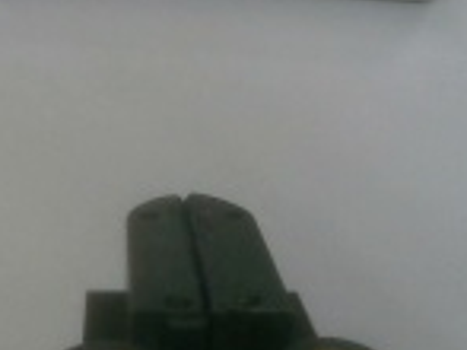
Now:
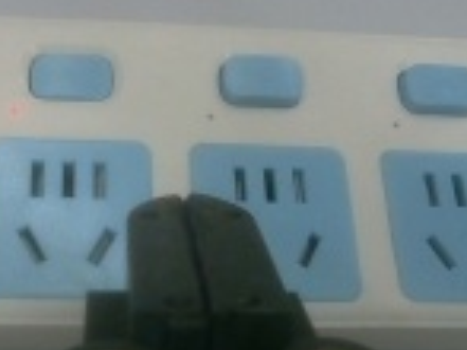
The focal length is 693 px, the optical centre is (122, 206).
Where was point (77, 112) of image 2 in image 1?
out of view
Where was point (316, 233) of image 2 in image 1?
out of view
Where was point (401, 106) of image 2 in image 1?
out of view
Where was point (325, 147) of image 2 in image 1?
out of view
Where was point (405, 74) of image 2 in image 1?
out of view
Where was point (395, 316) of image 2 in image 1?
out of view
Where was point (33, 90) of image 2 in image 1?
out of view
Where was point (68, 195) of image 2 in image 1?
out of view
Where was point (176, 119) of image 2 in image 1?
out of view
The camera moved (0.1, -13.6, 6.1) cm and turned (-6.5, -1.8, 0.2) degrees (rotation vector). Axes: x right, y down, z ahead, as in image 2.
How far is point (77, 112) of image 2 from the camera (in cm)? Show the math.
Match in image 1: out of view, so can't triangulate
Estimated depth ≈ 14.9 cm
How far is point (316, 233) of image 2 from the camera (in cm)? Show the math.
Match in image 1: out of view, so can't triangulate
Estimated depth ≈ 14.3 cm
